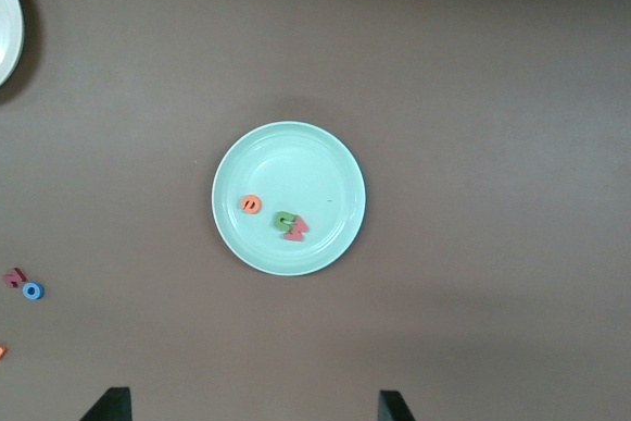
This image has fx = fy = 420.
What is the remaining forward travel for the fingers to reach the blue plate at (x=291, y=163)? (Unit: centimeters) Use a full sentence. The approach-axis offset between the TCP and the blue plate at (x=291, y=163) is 40.8 cm.
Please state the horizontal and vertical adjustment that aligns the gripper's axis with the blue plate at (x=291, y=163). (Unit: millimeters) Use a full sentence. The in-plane displacement from the gripper axis to the blue plate at (x=291, y=163) amounts to 22 mm to the right and 122 mm up.
